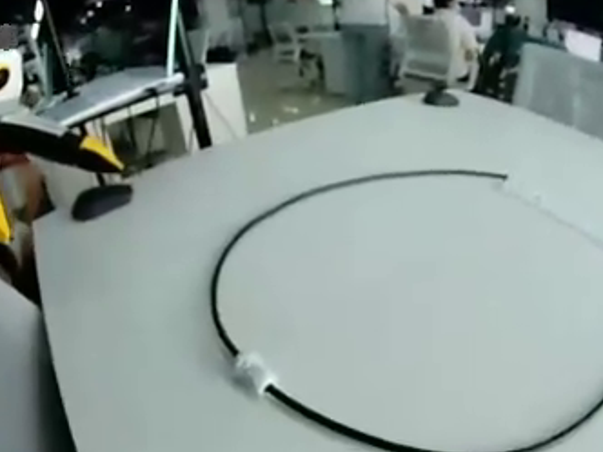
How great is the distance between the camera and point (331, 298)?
1.076ft

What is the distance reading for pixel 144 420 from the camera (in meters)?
0.224

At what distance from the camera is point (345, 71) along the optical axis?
3731 mm

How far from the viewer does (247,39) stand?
5064mm

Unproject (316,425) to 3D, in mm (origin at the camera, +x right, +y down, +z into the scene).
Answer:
(14, 126, 221)

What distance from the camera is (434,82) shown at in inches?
116.37

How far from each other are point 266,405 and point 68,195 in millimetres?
1796

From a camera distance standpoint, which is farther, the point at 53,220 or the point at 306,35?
the point at 306,35

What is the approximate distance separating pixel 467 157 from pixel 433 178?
137 mm

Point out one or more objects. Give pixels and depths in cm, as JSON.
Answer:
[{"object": "gland", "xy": [255, 374], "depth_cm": 24.1}]

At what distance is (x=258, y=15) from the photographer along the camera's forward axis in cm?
489.1

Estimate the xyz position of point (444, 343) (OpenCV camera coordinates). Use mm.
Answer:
(114, 86, 276)

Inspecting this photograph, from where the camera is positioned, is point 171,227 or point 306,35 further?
point 306,35

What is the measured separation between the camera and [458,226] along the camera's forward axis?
42.4cm

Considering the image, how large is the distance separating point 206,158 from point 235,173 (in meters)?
0.106

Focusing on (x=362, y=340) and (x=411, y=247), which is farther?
(x=411, y=247)

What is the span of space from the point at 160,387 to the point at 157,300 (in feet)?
0.347

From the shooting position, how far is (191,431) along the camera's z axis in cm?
21.7
